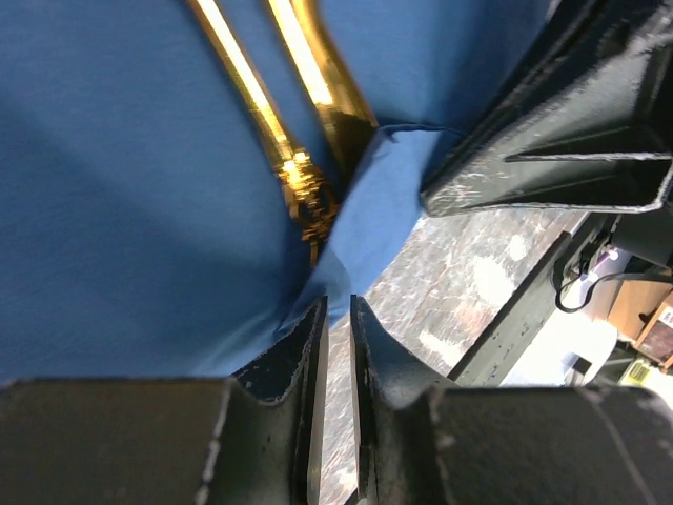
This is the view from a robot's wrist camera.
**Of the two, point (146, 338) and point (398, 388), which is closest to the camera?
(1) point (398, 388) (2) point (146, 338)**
(1)

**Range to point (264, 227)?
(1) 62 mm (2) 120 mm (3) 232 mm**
(2)

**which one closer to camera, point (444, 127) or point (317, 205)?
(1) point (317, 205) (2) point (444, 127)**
(1)

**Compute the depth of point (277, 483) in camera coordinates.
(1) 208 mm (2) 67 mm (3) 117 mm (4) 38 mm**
(2)

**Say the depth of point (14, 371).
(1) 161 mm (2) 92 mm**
(2)

